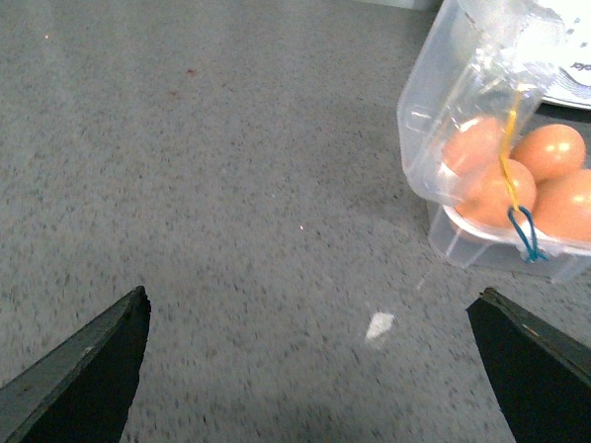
The straight-line distance between the gripper tips and the box at x=472, y=248 is 0.163 m.
